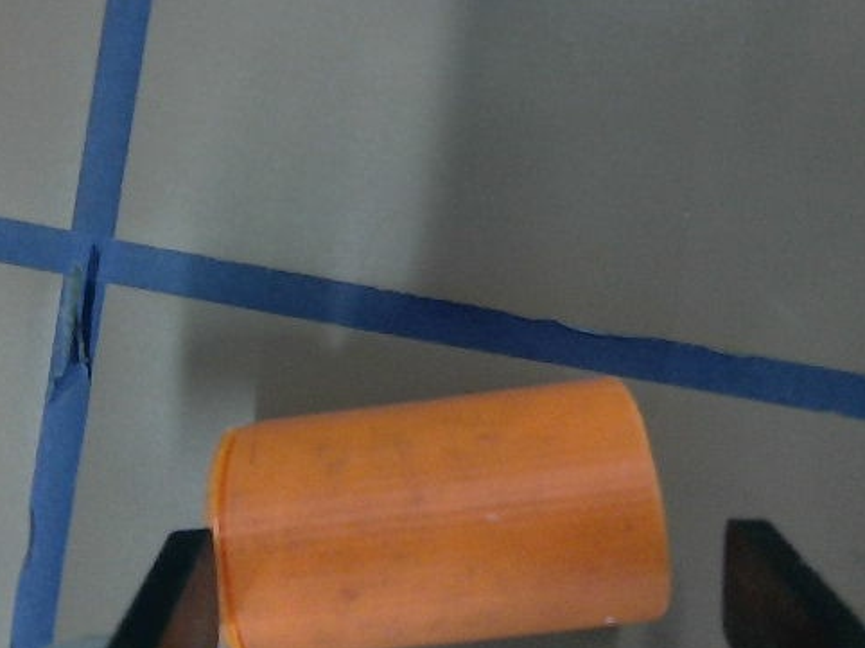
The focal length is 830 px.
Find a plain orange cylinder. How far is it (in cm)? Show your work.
Location: (487, 516)
Opposite edges: (216, 547), (660, 496)
Span in pixels = sqrt((660 - 216)**2 + (547 - 496)**2) = 447 px
True span ~ 7.8 cm
Distance = focal length * true span / span in pixels = 830 * 7.8 / 447 = 14.5 cm
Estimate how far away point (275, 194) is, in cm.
18.6
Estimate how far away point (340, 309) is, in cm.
18.7
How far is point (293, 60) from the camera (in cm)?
18.4
